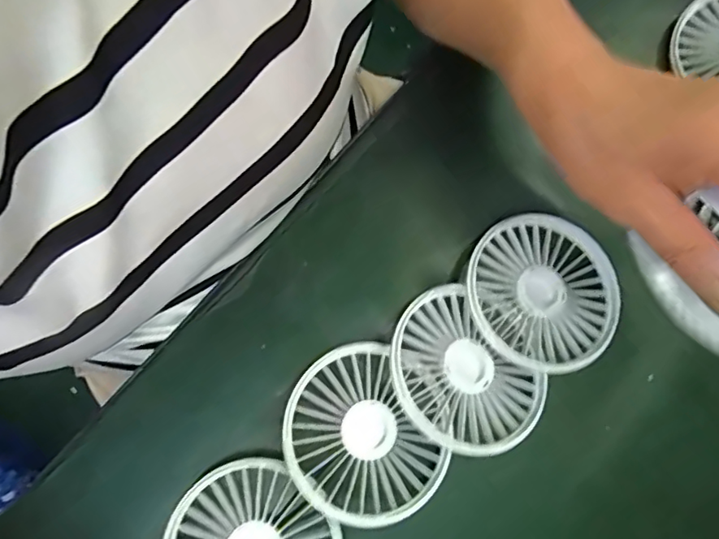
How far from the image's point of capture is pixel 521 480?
316 mm

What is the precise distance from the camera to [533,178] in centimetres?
33.8

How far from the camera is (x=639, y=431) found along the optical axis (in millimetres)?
311

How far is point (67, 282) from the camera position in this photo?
224 millimetres

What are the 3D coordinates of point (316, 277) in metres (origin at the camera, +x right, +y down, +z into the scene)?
(-0.025, 0.004, 0.315)

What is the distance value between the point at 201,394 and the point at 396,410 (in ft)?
0.36

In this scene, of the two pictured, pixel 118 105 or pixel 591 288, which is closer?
pixel 118 105

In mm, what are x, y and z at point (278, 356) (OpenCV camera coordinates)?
(-46, 49, 310)

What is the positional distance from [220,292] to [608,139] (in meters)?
0.22

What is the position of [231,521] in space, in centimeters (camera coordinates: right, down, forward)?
(-6.6, 13.0, 28.7)

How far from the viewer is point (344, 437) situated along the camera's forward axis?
11.41 inches

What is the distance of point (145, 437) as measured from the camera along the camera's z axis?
1.003 ft

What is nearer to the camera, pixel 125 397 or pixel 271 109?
pixel 271 109

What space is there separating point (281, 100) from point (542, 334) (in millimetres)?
188

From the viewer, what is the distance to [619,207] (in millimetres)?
216

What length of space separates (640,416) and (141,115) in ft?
0.99

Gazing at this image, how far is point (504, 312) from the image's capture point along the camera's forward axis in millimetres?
311

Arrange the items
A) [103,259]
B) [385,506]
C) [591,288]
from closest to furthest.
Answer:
[103,259] < [385,506] < [591,288]

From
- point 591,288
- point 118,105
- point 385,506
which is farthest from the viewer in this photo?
point 591,288

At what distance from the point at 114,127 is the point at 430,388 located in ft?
0.67

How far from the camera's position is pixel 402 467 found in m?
0.29

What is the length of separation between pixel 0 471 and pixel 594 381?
0.91m
